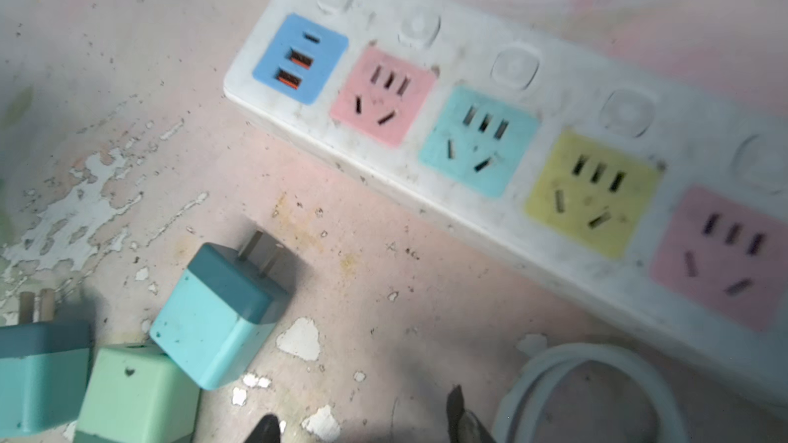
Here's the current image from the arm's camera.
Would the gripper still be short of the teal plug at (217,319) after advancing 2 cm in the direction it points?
Yes
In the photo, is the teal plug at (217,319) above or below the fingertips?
In the photo, the teal plug at (217,319) is above the fingertips.
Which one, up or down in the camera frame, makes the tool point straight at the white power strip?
Move the hand up.
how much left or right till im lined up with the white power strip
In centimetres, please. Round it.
About 10 cm to the right.
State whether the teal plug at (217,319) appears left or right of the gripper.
I'm going with left.
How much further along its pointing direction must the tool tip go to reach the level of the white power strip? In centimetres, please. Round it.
5 cm ahead.
